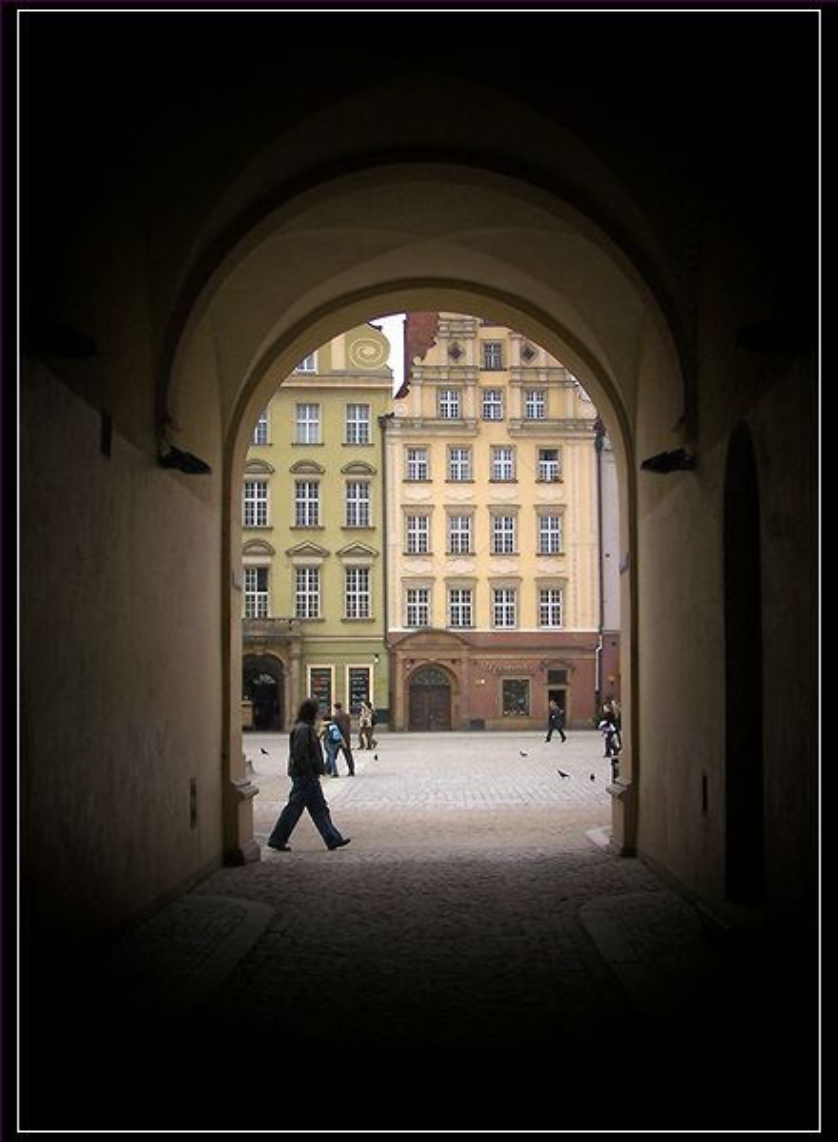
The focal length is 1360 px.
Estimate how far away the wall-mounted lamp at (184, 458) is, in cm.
1013.3
